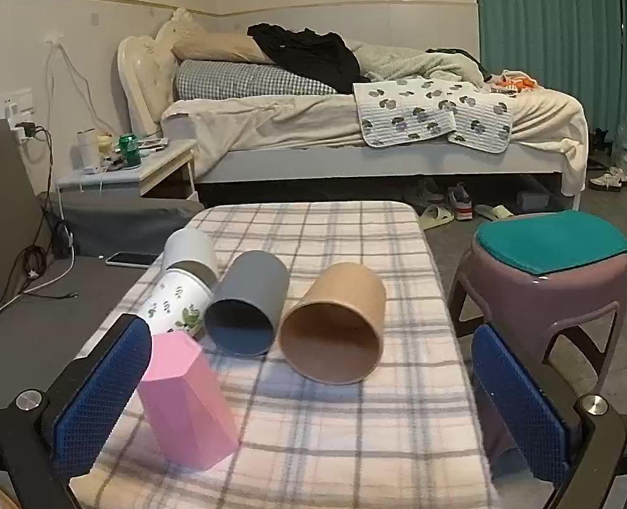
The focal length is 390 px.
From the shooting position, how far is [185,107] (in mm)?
1580

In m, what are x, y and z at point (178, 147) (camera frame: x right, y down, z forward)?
(-0.521, -0.401, 1.374)

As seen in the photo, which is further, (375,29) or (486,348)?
(375,29)

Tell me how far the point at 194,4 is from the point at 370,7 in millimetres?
1322

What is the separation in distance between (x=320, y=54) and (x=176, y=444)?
177.4 cm

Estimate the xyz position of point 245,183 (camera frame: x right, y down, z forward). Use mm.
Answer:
(-322, -333, 1789)

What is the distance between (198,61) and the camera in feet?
5.615

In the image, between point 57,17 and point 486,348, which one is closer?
point 486,348

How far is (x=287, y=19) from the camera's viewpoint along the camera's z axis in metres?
2.579

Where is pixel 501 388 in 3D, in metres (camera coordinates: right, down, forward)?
(0.048, 0.036, 0.088)

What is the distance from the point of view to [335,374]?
0.328 meters

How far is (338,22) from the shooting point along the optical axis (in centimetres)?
255.7

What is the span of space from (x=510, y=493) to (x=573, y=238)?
52.6 cm

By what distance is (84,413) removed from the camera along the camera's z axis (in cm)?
6.9

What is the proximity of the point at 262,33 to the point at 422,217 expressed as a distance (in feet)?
4.005

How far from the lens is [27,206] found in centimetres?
85.8

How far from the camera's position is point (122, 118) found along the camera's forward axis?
60.54 inches

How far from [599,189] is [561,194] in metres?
0.699

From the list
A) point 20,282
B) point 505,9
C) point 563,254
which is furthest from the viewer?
point 505,9

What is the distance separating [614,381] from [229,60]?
2.047 m

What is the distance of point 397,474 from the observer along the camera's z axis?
0.239 metres

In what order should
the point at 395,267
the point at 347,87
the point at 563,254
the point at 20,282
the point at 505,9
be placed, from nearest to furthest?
the point at 395,267
the point at 563,254
the point at 20,282
the point at 347,87
the point at 505,9

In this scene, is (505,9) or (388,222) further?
(505,9)
